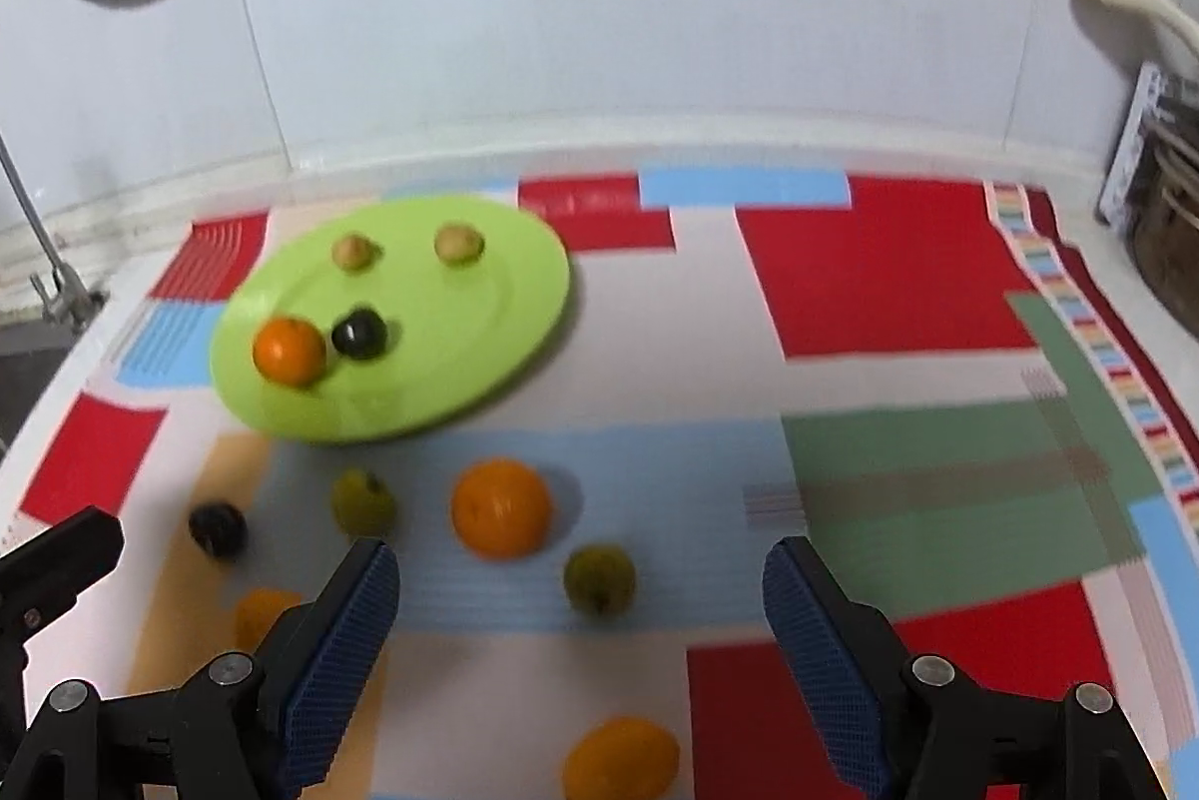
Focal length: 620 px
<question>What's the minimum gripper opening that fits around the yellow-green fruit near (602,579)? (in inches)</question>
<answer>1.0</answer>
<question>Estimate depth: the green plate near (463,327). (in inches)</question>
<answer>13.1</answer>
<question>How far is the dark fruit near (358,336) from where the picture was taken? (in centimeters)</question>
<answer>30.5</answer>
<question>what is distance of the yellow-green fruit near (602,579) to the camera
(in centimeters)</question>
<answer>20.4</answer>
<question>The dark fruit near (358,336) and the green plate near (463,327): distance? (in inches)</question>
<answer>2.3</answer>
